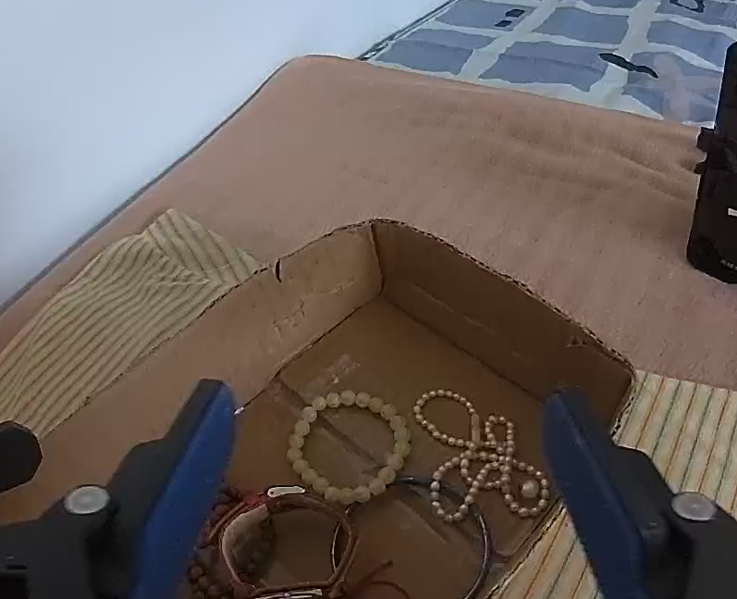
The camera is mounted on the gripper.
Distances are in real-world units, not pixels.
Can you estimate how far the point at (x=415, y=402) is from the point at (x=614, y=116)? 326 mm or so.
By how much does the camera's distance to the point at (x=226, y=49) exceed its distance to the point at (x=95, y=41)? The point at (x=226, y=49) is farther by 114 mm.
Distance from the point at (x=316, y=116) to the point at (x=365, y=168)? It comes to 101 mm.
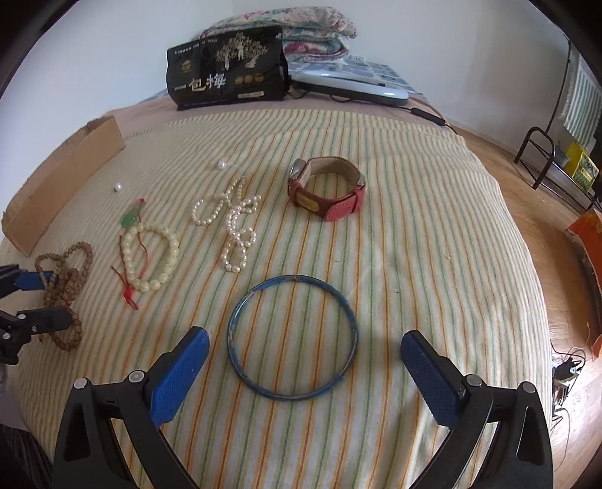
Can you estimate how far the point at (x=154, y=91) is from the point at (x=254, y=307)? 1063 mm or so.
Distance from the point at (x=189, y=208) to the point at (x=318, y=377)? It comes to 157 mm.
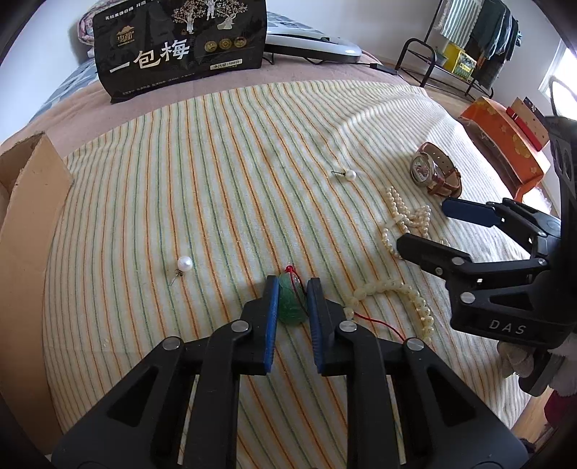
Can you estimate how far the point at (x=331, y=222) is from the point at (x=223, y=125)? 128 mm or so.
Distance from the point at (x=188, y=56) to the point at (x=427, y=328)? It comes to 376 mm.
